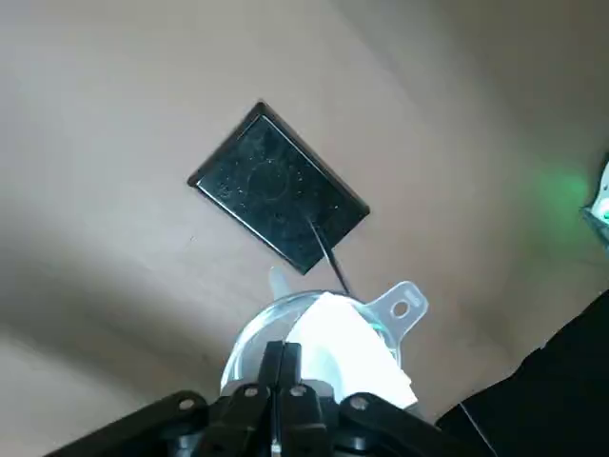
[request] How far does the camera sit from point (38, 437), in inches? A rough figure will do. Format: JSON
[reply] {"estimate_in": 22}
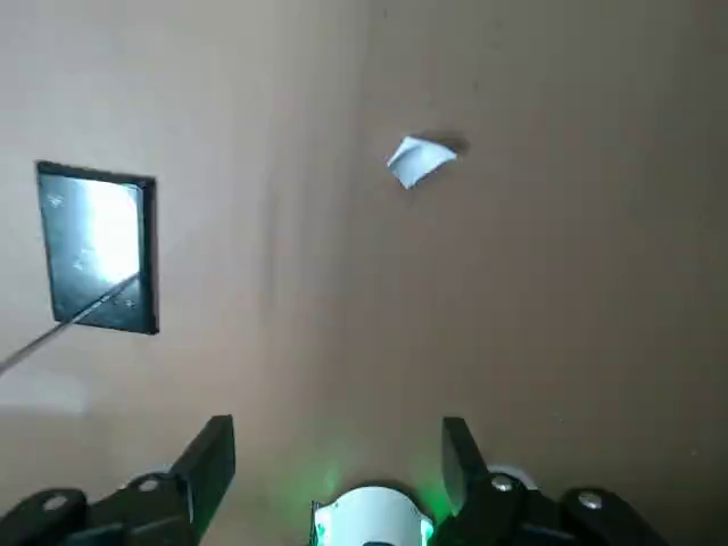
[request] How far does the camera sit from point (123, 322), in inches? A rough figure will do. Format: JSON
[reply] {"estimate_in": 22}
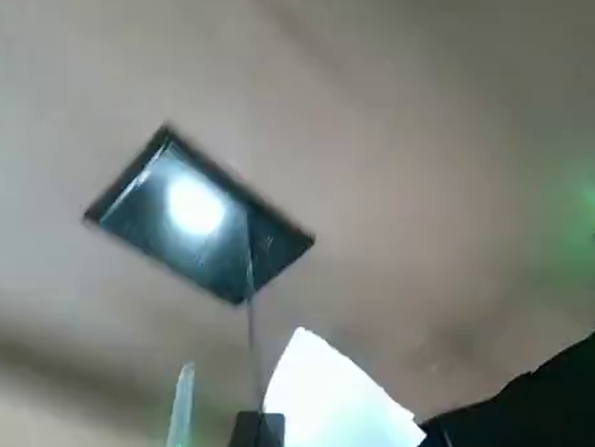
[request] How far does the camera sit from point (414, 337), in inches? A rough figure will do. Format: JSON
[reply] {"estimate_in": 28}
